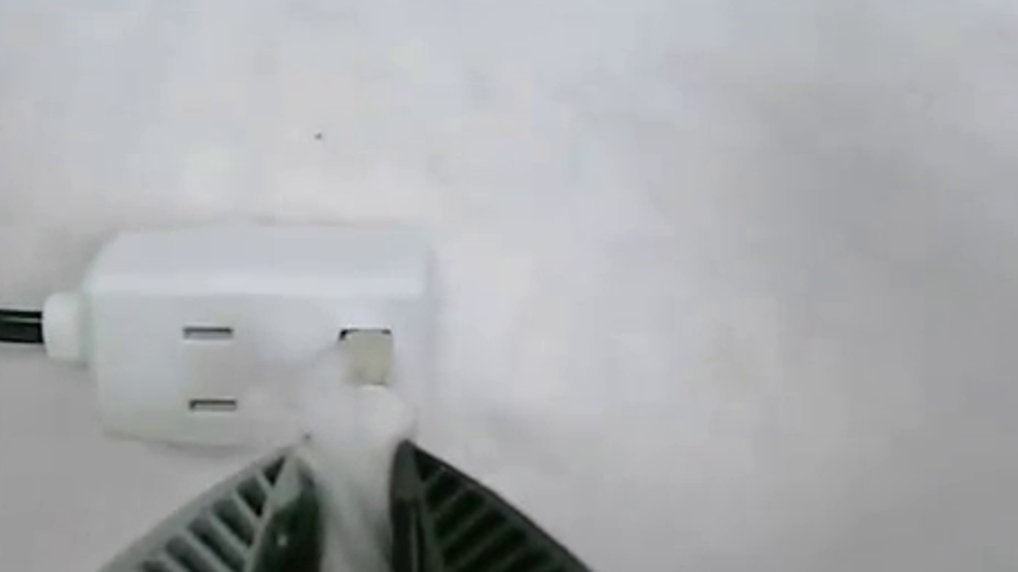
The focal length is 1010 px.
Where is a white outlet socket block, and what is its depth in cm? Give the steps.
Pixel: (194, 323)
Endpoints: (45, 334), (428, 334)
Apparent size = 428 - 45 = 383 px
Physical size ≈ 5.2 cm
Distance = focal length * physical size / apparent size = 1010 * 5.2 / 383 = 13.7 cm
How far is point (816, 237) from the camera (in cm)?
13.1
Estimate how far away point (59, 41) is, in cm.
11.8
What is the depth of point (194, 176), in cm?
12.7
